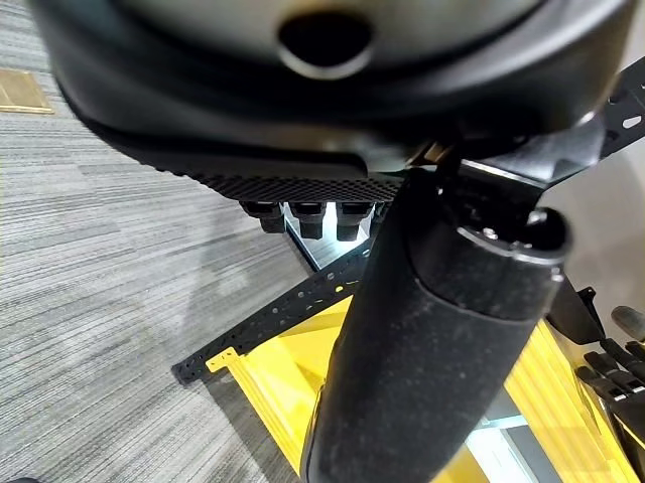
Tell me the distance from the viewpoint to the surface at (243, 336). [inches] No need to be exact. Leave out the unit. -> 20
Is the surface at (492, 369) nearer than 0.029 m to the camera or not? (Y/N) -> N.
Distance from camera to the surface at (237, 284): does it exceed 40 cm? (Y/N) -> Y.
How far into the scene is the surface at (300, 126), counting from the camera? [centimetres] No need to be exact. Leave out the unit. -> 5
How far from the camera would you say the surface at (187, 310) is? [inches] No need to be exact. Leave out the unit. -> 26
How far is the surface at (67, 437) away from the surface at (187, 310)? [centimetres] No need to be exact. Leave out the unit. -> 27
